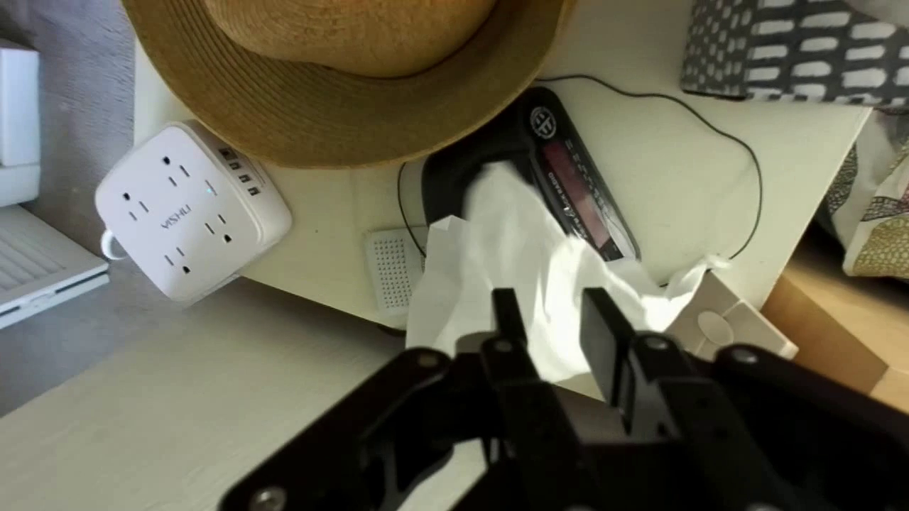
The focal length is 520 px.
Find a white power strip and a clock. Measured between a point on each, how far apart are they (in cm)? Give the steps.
White power strip: at (188, 206), depth ≈ 34.9 cm
Clock: at (489, 155), depth ≈ 29.1 cm
Offset across the image ≈ 19.9 cm
Depth offset = 34.9 − 29.1 = 5.8 cm
Distance = √(offset across the image² + depth offset²) = √(19.9² + 5.8²) = 20.7 cm
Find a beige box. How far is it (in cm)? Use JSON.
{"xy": [732, 320], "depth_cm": 29.8}
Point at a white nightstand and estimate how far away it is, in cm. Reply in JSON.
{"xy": [675, 163], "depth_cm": 31.7}
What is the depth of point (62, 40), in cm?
107.8
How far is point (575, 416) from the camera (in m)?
0.38
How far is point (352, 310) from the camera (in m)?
0.40
